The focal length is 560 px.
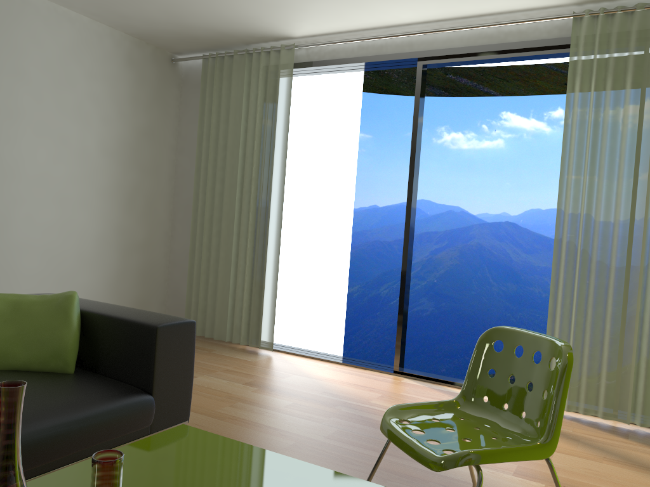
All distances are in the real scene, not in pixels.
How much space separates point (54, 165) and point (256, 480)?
359 cm

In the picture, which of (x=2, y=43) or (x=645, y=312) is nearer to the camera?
(x=645, y=312)

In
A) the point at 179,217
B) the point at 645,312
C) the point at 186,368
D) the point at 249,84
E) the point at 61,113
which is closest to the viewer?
the point at 186,368

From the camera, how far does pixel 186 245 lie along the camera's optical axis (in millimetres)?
5387

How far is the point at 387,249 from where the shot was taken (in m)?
10.5

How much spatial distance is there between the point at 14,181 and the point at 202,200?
1.54 metres

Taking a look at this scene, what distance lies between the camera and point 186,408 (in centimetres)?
256

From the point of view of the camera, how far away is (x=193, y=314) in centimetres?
515

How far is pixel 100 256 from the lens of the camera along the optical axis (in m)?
4.80

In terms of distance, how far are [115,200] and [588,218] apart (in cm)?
374

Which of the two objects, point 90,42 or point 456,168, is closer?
point 90,42

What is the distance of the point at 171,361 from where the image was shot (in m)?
2.46

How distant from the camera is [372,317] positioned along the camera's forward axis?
10544 millimetres

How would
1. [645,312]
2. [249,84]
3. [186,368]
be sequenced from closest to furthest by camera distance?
[186,368], [645,312], [249,84]

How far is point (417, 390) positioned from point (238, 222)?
2.11 m

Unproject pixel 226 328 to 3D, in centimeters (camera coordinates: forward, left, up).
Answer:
(493, 86, -75)

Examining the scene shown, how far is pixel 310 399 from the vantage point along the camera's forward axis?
11.6 ft

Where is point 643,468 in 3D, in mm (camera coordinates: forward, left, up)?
(2817, -1593, -1126)

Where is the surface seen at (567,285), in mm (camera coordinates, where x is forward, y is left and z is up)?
(3621, -1562, -267)

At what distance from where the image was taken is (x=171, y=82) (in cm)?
535

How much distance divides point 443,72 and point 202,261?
6991 mm

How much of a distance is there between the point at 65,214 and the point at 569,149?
376cm

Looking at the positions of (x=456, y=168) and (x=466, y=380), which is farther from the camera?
(x=456, y=168)
